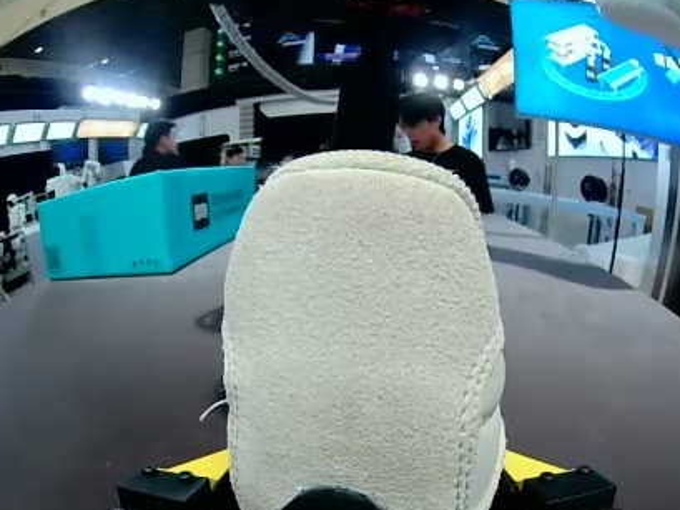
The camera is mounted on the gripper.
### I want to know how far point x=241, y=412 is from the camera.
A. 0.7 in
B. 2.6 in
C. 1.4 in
B

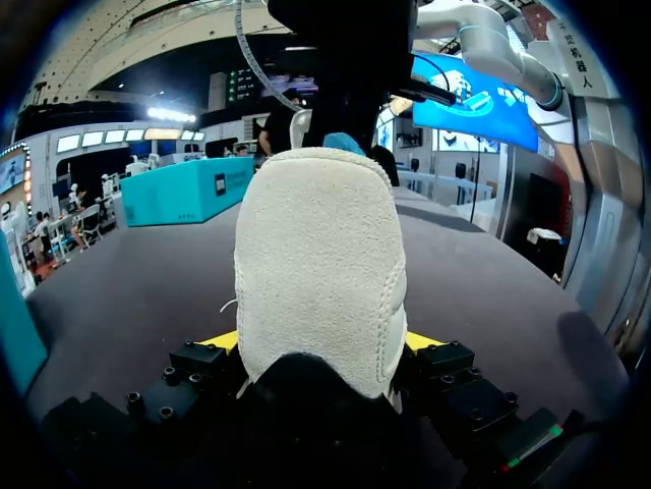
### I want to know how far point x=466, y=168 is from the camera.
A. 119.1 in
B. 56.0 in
A

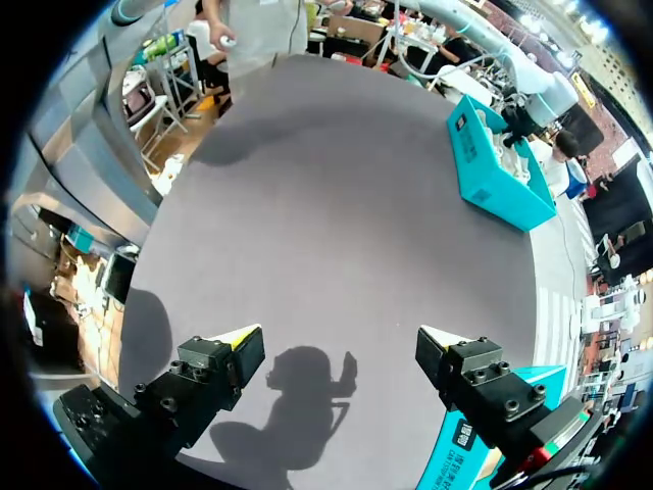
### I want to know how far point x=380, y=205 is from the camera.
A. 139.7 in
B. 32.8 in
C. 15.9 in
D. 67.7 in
C

